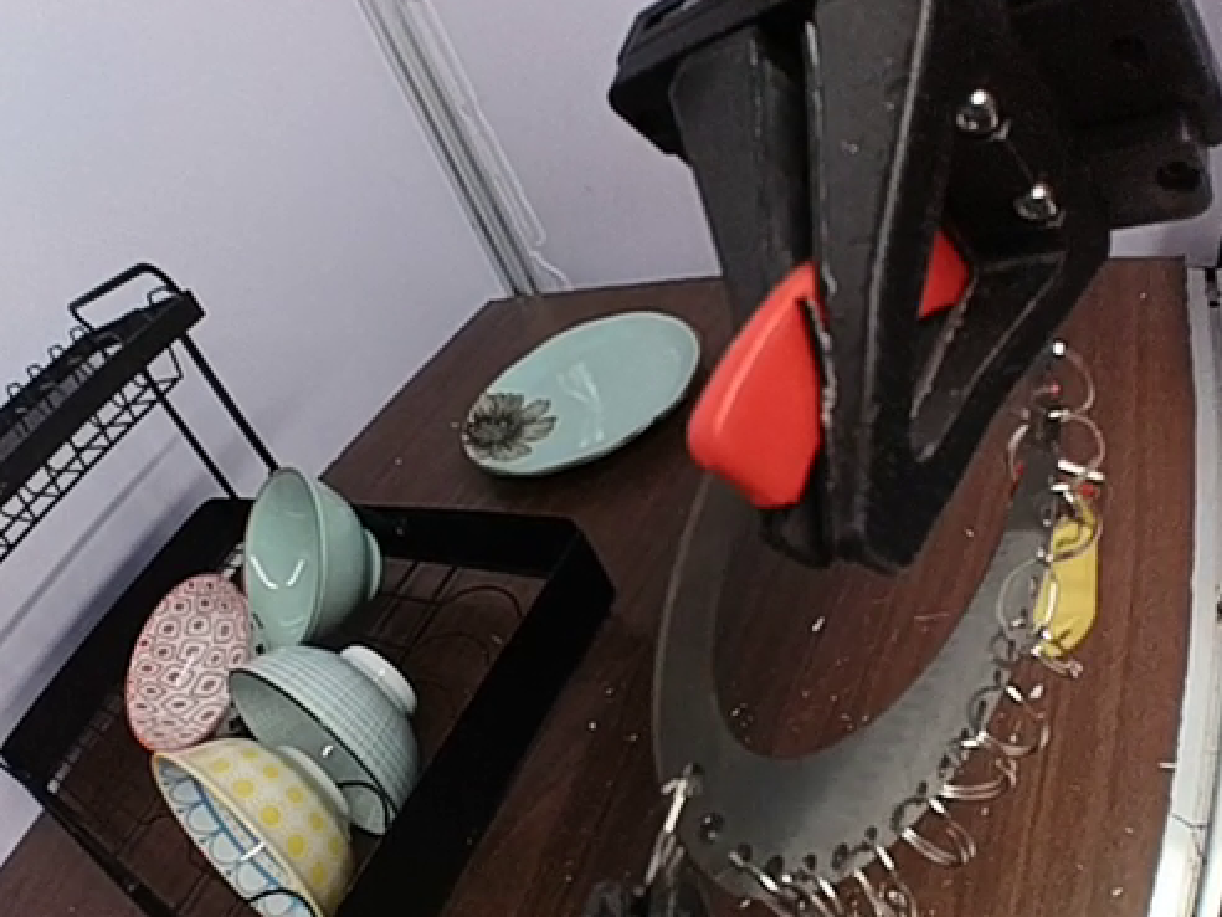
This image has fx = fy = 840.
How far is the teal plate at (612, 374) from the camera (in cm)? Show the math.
Real size ≈ 19.5 cm
Edges: (473, 460), (690, 329)
Apparent size = sqrt((690 - 473)^2 + (460 - 329)^2) = 253 px
Distance from the camera = focal length * real size / apparent size = 840 * 19.5 / 253 = 64.7 cm
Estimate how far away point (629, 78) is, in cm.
13.4
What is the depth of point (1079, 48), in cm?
10.3
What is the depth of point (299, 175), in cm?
70.6
